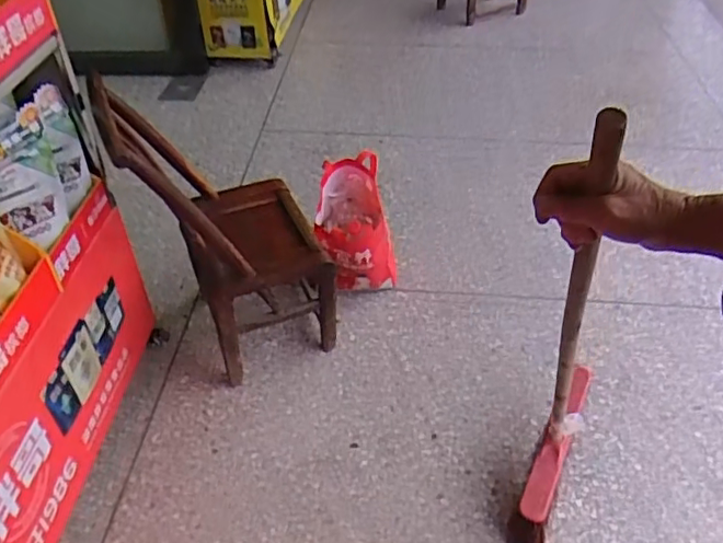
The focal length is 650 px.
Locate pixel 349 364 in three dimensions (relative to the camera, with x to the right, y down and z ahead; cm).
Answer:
(-2.9, 23.0, 162.8)

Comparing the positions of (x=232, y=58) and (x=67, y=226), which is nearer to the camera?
(x=67, y=226)

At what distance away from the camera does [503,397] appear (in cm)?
156.0

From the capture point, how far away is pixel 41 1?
1.093 m

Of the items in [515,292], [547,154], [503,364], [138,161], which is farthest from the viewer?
[547,154]

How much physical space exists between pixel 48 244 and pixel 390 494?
83.6cm

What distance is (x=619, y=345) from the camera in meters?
1.651

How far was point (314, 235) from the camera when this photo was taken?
1576 millimetres

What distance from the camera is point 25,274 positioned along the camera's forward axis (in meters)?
1.120

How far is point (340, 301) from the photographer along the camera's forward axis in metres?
1.787

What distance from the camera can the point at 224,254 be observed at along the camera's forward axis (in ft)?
4.563

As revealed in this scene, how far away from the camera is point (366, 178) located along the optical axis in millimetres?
1707

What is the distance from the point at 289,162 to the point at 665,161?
4.353ft

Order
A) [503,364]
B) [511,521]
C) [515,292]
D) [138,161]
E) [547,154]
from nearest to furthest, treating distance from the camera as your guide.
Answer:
[138,161]
[511,521]
[503,364]
[515,292]
[547,154]

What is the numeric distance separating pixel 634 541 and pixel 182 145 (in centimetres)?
181.5

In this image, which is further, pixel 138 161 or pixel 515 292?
pixel 515 292

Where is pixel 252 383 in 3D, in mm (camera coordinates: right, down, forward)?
(-264, 272, 1586)

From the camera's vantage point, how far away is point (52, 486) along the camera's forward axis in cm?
122.1

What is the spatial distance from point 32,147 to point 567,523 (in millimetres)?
1255

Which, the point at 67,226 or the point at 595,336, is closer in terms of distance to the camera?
the point at 67,226

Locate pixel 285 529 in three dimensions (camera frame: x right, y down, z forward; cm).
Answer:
(-15.3, 51.9, 131.7)

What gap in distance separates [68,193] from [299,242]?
0.512 meters

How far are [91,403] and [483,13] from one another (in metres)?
2.222
